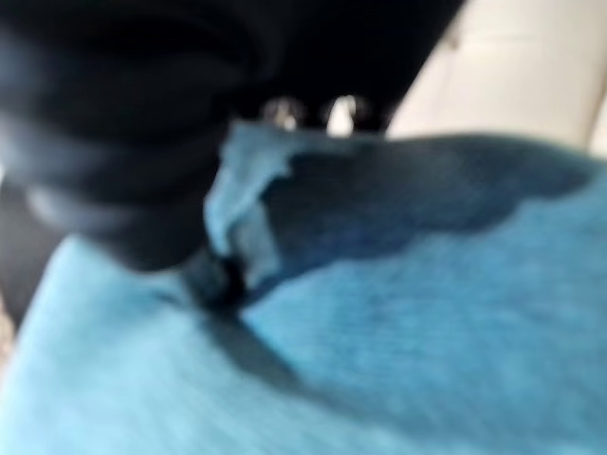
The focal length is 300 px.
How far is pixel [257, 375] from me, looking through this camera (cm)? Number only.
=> 8.0
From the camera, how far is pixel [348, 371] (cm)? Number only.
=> 7.6
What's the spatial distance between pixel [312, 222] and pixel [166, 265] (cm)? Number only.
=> 4.7
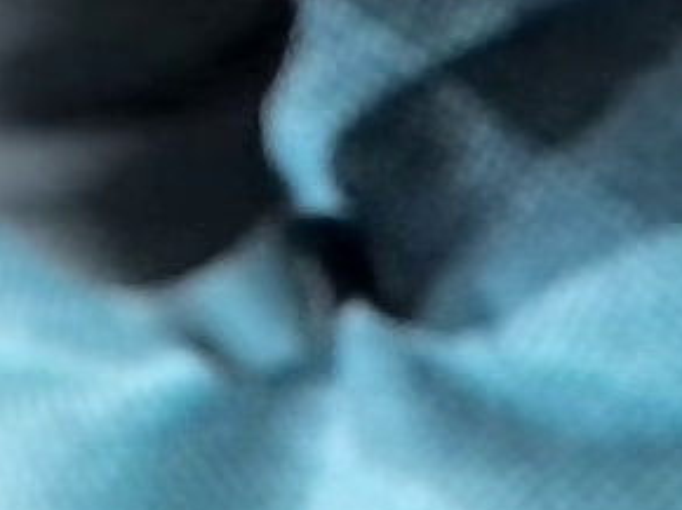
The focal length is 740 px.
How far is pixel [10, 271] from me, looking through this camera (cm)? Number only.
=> 10.7
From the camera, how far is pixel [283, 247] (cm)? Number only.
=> 9.4
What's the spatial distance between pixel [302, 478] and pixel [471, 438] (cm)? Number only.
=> 2.7
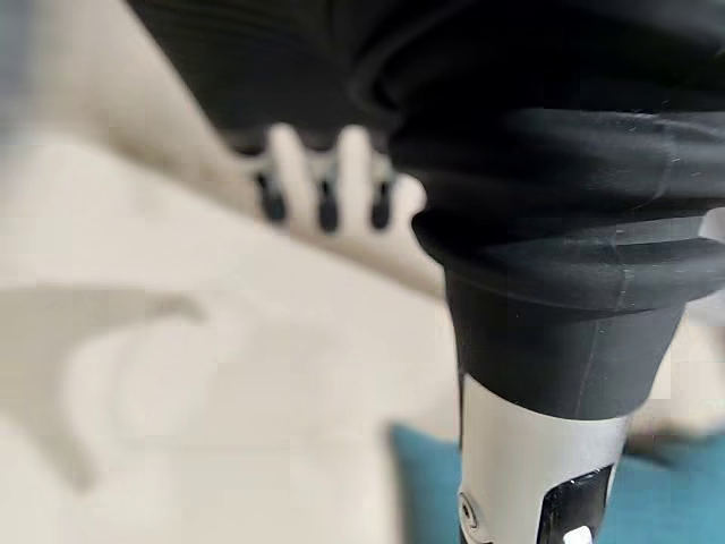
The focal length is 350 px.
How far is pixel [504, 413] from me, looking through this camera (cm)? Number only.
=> 10.1
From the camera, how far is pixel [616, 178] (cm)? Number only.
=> 6.5
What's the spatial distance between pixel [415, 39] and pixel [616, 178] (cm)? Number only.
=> 4.6
